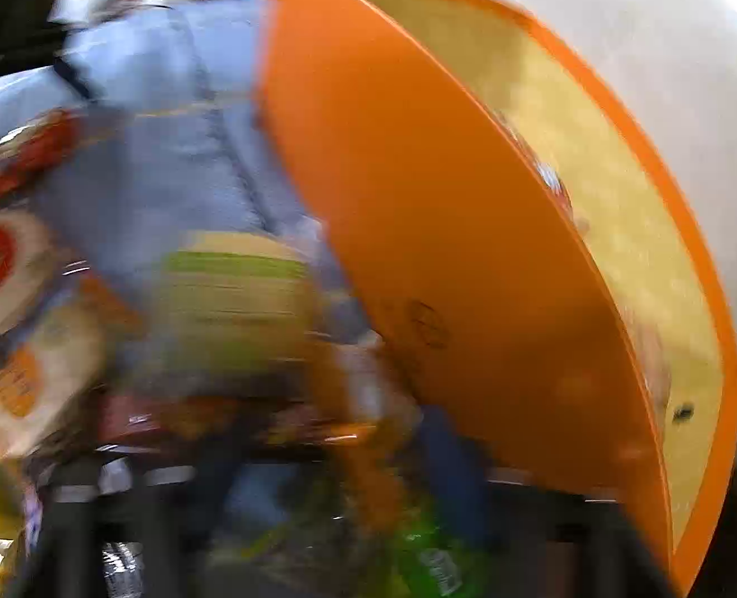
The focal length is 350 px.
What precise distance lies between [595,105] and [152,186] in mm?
294

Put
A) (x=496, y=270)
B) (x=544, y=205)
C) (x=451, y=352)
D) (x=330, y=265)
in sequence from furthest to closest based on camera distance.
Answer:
(x=330, y=265), (x=451, y=352), (x=496, y=270), (x=544, y=205)

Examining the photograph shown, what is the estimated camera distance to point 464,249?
9.9cm

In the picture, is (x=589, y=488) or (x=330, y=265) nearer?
(x=589, y=488)

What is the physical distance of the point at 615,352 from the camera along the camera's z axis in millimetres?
67

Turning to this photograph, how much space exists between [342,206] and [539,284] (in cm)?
9.3

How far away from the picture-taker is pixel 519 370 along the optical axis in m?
0.098

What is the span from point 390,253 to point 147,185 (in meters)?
0.137

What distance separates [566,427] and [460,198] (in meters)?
0.075

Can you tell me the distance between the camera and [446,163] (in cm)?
9.1

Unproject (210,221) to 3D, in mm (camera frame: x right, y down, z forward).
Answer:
(-79, -40, 159)

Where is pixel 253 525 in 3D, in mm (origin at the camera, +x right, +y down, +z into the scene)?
(-46, 94, 115)

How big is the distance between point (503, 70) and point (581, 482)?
0.284m

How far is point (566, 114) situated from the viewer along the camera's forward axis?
0.665 feet

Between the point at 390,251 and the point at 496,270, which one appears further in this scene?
the point at 390,251

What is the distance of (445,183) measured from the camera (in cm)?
9.5

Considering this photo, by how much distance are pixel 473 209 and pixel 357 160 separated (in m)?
0.055

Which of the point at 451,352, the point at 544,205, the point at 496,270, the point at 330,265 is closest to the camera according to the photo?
the point at 544,205

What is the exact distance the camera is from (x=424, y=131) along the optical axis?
0.301ft

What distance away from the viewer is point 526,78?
0.213 meters

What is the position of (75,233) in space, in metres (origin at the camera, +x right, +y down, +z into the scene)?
(-0.153, -0.038, 0.132)

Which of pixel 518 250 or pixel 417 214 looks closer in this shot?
pixel 518 250

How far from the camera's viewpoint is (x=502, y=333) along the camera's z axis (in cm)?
9.9
